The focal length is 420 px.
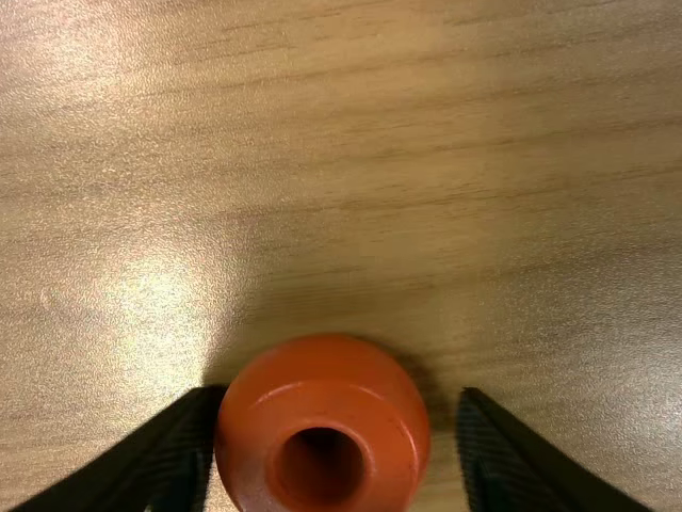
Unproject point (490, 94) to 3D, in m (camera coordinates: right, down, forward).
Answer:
(0.032, -0.033, 0.083)

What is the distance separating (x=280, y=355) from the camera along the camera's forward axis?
0.264 ft

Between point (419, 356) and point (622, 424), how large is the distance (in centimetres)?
5.2

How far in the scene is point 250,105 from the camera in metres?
0.084

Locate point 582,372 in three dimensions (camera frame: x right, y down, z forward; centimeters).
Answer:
(5.8, 2.7, 9.5)

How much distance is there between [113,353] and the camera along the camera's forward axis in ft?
0.313

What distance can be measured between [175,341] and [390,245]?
0.054 m

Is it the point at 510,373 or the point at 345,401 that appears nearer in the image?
the point at 345,401

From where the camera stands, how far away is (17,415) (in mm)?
99

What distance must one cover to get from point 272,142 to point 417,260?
4.0 cm

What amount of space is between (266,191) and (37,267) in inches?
2.15

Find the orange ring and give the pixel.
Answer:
(321, 368)

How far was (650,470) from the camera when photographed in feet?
0.329

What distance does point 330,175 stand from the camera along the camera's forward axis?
87mm

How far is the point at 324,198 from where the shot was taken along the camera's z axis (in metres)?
0.088

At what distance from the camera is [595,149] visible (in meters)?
0.085
